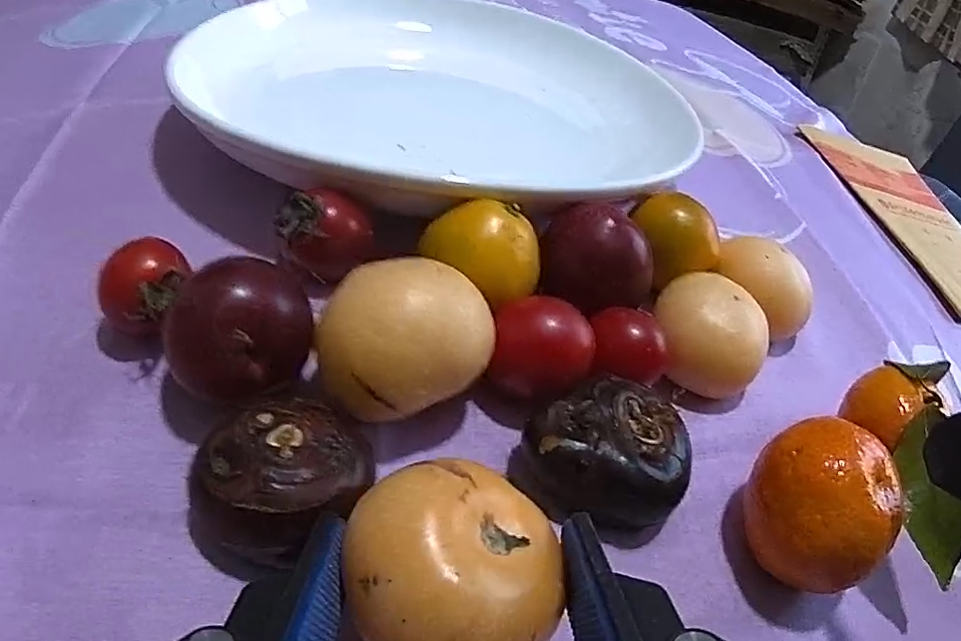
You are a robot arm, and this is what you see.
When the tan round fruit near (405, 334) is moved to the white oval plate near (411, 100), is the motion up or down in the image?
[A] down
[B] up
B
Is the tan round fruit near (405, 334) too wide to grasp if the fingers open to 6 cm?
[A] No
[B] Yes
A
Is the tan round fruit near (405, 334) farther from the camera or closer to it than the white oval plate near (411, 100)?
[A] closer
[B] farther
A
